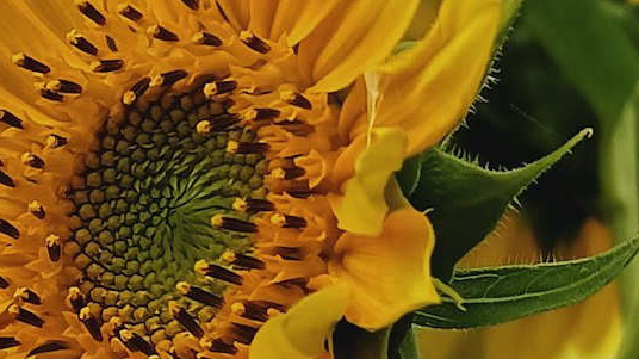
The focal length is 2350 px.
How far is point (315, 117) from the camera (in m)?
0.243
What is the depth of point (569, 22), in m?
0.310
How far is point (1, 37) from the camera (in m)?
0.250
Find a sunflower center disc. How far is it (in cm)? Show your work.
Location: (156, 208)
Opposite edges: (106, 319), (198, 90)
Span in the image = √((198 - 106)² + (319 - 90)²) = 247 px
Actual span ≈ 2.7 cm
Depth = focal length × actual span / span in the image = 2350 × 2.7 / 247 = 25.7 cm
